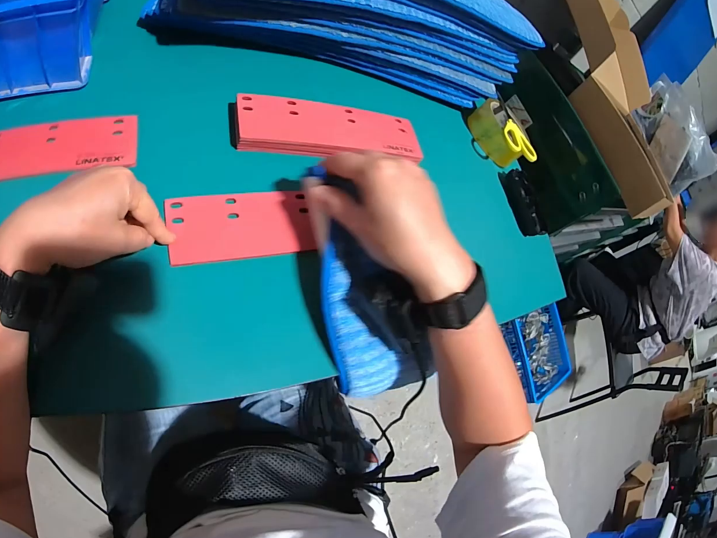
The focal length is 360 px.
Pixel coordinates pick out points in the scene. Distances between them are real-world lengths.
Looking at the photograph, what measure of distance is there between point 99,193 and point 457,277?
238 mm

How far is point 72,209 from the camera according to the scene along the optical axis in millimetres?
150

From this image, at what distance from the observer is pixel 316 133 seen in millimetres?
355

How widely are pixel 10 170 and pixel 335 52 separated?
16.29 inches

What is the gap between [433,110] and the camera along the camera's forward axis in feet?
1.739

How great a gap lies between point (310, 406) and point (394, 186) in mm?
374

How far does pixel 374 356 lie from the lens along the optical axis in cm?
30.2

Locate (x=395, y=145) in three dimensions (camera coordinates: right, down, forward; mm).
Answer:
(47, -145, 403)

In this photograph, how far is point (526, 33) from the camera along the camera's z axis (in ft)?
1.409

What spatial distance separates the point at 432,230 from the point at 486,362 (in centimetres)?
11.1

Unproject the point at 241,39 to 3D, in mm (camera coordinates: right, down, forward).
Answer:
(-134, -291, 364)

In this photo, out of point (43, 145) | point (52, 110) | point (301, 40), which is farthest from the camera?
point (301, 40)

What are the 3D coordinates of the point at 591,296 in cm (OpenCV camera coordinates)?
(96.5, 11.5, 122.8)

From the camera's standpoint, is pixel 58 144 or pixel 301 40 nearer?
pixel 58 144

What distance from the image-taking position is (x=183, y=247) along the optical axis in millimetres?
272

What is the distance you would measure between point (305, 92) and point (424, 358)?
366 mm

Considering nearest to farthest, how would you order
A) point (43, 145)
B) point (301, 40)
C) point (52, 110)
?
point (43, 145) → point (52, 110) → point (301, 40)

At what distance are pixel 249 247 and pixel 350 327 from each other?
4.34 inches

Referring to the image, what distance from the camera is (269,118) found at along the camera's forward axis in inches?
13.02

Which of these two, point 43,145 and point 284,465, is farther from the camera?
point 284,465

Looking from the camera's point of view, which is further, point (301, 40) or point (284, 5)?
point (301, 40)

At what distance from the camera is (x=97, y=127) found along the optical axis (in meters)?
0.255

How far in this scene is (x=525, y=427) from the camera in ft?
0.923
